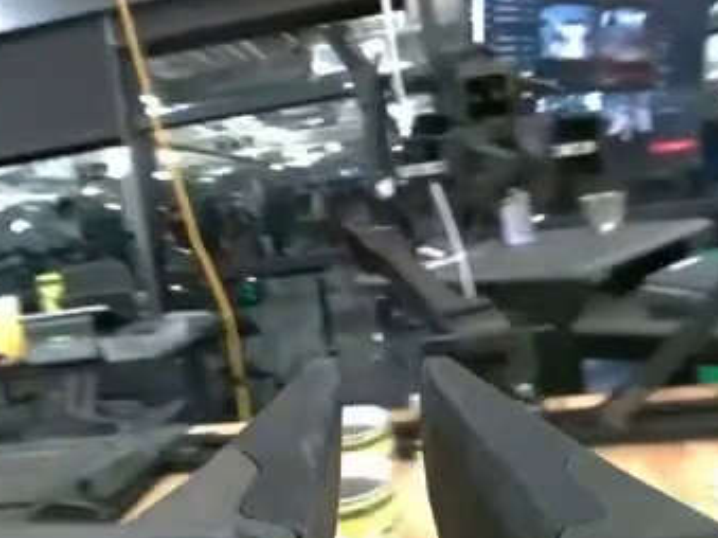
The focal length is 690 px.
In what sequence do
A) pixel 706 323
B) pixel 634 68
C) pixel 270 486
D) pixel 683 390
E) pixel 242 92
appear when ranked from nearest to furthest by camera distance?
pixel 270 486 < pixel 706 323 < pixel 683 390 < pixel 634 68 < pixel 242 92

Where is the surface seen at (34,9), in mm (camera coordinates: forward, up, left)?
(3377, 1329, 1661)

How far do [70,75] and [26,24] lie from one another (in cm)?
32.8

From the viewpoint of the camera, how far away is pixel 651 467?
681 millimetres

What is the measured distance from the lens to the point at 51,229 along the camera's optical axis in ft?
12.227

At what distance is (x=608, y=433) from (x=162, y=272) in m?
3.219

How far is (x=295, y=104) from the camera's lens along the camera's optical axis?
3625 millimetres

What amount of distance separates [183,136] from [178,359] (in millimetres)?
1758

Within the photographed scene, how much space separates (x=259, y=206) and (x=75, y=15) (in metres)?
1.355

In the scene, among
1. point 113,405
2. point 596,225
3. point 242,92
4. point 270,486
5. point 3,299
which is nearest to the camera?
point 270,486

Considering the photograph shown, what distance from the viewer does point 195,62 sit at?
11.856ft

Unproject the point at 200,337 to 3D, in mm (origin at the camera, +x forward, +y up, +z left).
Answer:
(2351, -238, 554)

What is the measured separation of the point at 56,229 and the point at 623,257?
3.346 metres

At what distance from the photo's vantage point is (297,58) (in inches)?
141.28

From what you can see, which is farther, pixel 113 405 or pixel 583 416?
pixel 113 405

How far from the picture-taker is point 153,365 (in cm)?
214.7

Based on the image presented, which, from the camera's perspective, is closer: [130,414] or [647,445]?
[647,445]

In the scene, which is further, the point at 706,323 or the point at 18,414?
the point at 18,414

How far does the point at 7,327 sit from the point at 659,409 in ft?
7.261

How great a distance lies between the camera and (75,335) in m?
2.141

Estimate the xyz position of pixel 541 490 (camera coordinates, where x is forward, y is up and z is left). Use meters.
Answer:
(0.066, -0.021, -0.017)

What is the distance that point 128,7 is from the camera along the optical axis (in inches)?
132.50

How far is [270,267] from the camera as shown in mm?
3765
